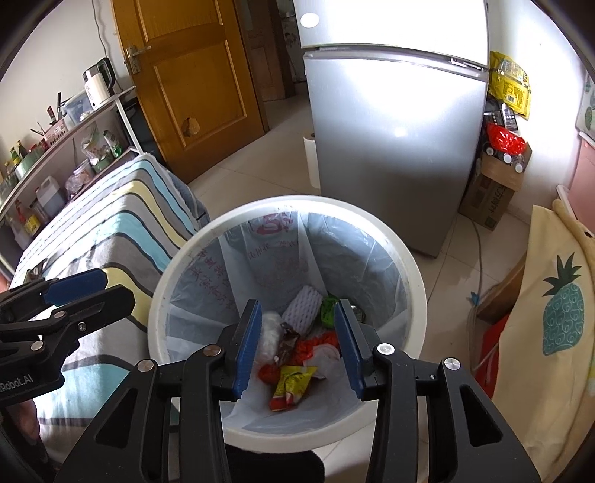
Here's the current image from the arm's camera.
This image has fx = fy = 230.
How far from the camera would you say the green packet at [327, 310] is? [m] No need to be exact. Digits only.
0.32

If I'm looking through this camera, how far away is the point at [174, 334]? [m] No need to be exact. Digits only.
0.19

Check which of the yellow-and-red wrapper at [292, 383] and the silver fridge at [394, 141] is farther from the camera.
silver fridge

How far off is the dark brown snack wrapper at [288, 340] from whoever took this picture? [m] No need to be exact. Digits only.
0.28

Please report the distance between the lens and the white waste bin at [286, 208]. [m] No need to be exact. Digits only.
0.25

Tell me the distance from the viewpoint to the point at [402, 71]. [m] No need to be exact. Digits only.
0.34

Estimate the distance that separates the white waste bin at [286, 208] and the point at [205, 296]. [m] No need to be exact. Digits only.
0.14

